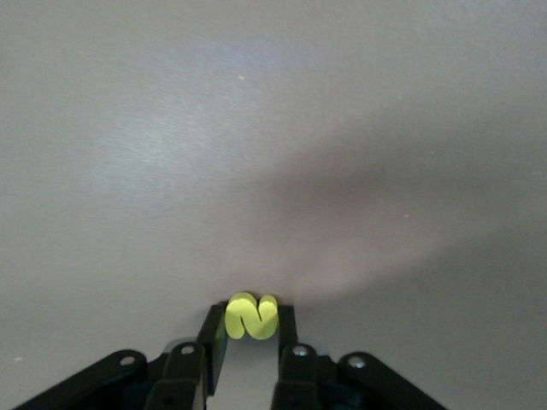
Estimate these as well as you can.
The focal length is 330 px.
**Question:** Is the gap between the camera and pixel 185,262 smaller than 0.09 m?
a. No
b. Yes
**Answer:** a

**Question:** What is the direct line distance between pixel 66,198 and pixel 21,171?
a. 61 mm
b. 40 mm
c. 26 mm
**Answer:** c

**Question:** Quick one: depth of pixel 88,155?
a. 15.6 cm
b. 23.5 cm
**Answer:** a

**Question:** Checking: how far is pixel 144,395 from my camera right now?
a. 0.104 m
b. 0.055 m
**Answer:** a

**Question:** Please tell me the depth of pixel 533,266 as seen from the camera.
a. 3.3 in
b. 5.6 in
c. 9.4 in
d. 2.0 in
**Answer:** b

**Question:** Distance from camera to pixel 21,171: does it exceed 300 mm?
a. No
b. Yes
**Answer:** a

